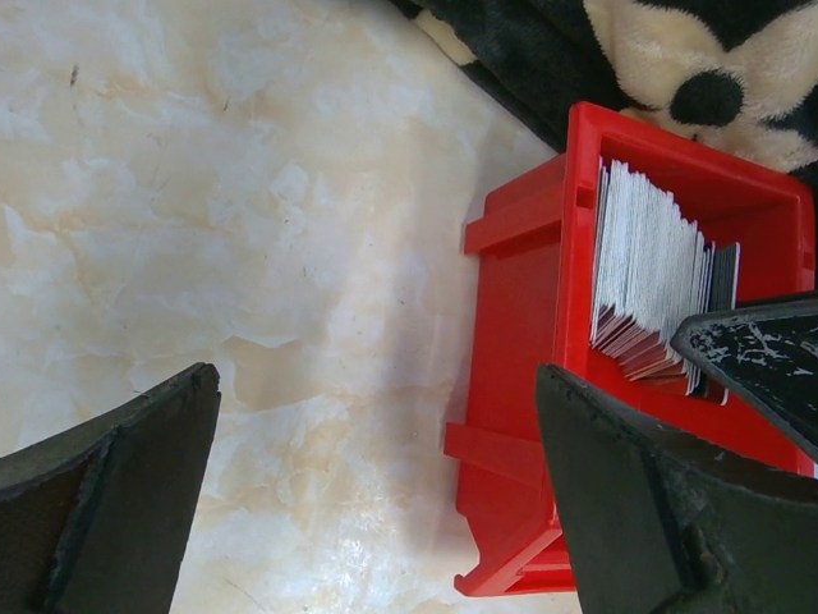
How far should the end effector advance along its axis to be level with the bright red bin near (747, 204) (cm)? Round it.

10 centimetres

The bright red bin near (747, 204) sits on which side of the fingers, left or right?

right

